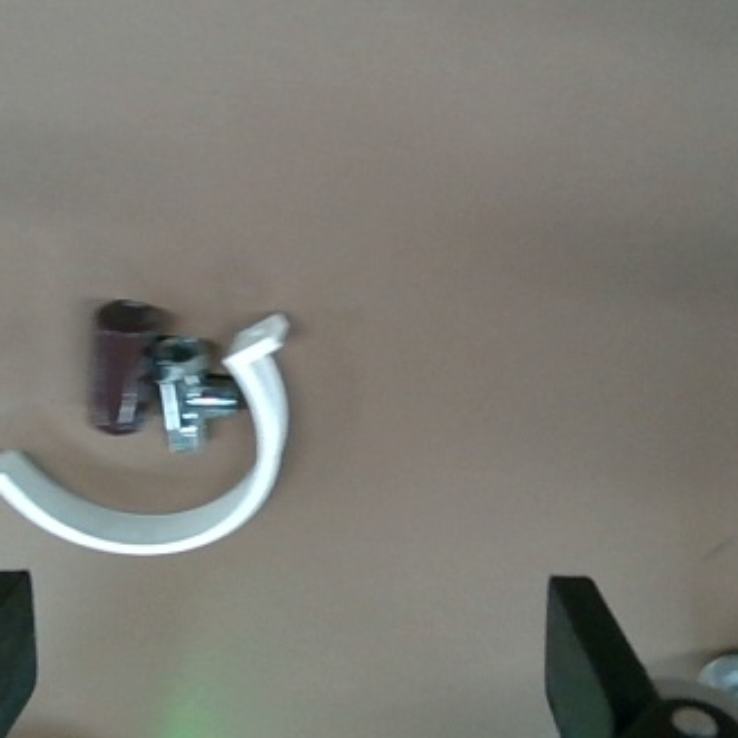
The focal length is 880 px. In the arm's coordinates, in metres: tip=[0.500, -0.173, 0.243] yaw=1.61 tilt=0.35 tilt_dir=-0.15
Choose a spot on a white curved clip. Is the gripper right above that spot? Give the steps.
White curved clip: pixel (158, 536)
Going straight down, the gripper lands at: (358, 198)
Error right in the image ≈ -0.109 m
Error up in the image ≈ -0.189 m
Image right, in the arm's axes = (cos(yaw), sin(yaw)) = (cos(1.61), sin(1.61)) = (-0.039, 0.999)
Image up, in the arm's axes = (-sin(yaw), cos(yaw)) = (-0.999, -0.039)
Move = error right × image right + error up × image up = -0.109 × (-0.039, 0.999) + (-0.189) × (-0.999, -0.039) = (0.193, -0.102) m
Target = tip + move = (0.500, -0.173) + (0.193, -0.102) = (0.693, -0.275) m
Distance to move = √(0.193² + (-0.102)²) = 0.218 m
Lined up (within 0.02 m)? 0.218 ≥ 0.02, so no
